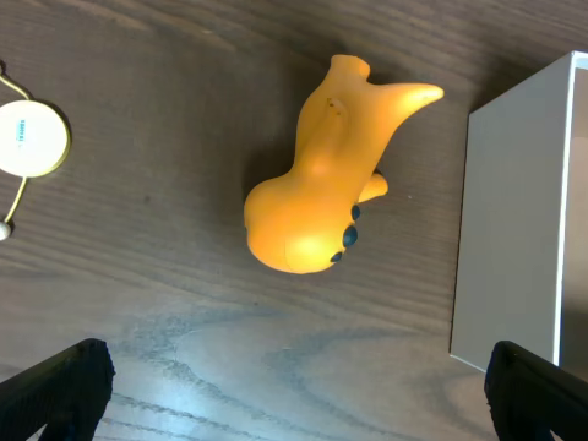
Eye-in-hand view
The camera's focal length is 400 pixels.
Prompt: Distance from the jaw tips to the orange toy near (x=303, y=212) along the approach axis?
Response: Approx. 132 mm.

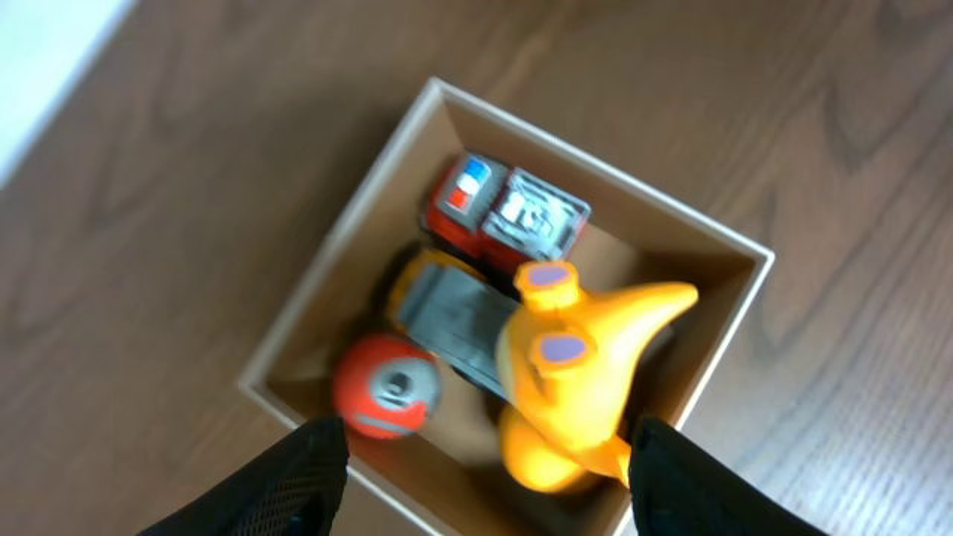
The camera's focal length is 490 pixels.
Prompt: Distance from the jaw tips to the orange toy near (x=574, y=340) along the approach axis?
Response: Approx. 88 mm.

